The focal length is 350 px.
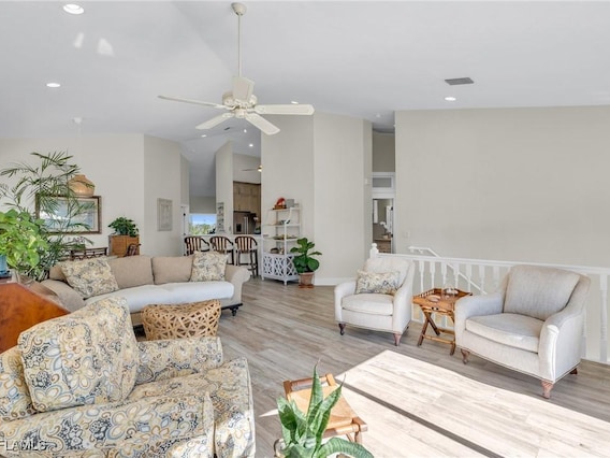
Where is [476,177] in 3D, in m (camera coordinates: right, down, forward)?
(2.89, -0.86, 5.82)

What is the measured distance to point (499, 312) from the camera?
3342mm

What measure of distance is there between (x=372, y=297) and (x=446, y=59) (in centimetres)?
295

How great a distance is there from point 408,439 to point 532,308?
1.84m

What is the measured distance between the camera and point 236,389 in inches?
70.8

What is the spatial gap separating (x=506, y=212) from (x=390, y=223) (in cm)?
350

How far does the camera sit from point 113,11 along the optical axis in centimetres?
347

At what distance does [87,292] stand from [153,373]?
2633 mm

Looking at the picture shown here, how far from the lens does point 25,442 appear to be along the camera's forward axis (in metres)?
1.29

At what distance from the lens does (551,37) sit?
346 cm

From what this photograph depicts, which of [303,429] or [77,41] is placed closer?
[303,429]

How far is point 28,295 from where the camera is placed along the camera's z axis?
227 centimetres

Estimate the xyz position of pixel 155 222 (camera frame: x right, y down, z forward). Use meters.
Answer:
(-3.48, -0.16, 8.30)

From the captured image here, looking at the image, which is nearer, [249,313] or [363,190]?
[249,313]

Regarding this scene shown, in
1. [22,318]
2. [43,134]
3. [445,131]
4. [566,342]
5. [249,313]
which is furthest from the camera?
[43,134]

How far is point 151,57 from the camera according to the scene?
4564 mm

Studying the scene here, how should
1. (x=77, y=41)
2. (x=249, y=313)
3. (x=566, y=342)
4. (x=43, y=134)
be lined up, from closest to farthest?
1. (x=566, y=342)
2. (x=77, y=41)
3. (x=249, y=313)
4. (x=43, y=134)

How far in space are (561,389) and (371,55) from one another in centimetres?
387

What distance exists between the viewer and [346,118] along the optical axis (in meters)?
7.25

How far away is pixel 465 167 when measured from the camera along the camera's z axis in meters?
5.89

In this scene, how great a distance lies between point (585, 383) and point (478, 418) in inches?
48.1

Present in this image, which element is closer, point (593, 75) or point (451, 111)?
point (593, 75)

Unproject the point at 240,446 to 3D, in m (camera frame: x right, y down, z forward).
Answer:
(-0.25, 0.84, 1.37)
